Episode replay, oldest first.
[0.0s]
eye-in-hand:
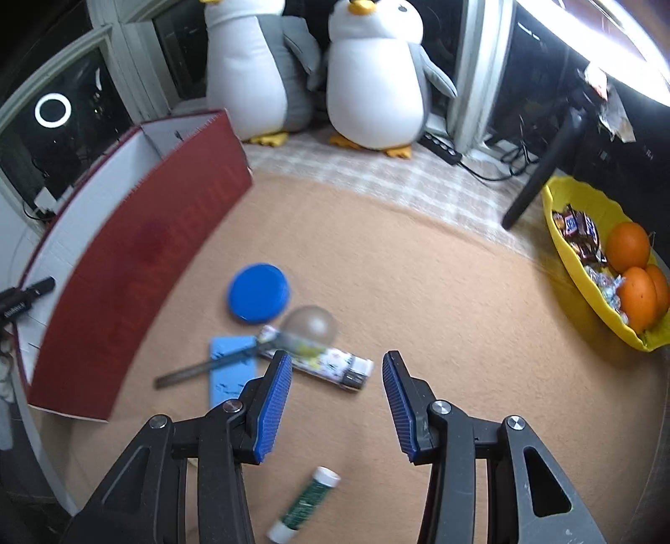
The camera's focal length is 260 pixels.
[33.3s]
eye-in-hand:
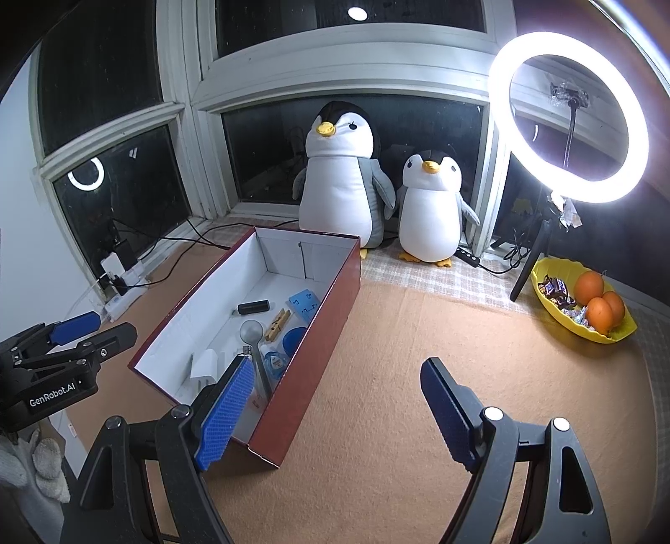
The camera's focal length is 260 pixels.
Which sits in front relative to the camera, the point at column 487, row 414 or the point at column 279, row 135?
Going with the point at column 487, row 414.
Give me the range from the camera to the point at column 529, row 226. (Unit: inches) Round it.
Maybe 15 in.
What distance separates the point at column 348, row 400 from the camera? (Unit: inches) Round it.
I'd estimate 12 in.
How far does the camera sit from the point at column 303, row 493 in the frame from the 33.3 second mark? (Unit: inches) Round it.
Estimated at 8 in.
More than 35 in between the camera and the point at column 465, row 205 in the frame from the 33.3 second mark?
no
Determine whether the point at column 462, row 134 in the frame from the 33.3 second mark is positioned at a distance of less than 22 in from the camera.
yes
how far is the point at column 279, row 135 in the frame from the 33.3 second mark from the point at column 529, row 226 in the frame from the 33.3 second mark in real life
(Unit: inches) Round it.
Just about 23 in.
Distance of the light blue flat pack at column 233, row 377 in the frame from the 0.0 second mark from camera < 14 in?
yes
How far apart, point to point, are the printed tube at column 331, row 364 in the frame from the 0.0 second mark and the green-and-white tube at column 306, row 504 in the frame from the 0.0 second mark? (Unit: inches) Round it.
approx 4 in
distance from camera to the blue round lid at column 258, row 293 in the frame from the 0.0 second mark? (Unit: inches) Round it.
8 in or so.
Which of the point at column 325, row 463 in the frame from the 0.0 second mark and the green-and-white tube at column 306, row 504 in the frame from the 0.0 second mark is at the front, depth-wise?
Closer: the green-and-white tube at column 306, row 504 in the frame from the 0.0 second mark
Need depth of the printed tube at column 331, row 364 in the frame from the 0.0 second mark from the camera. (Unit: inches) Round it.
I'd estimate 7 in.
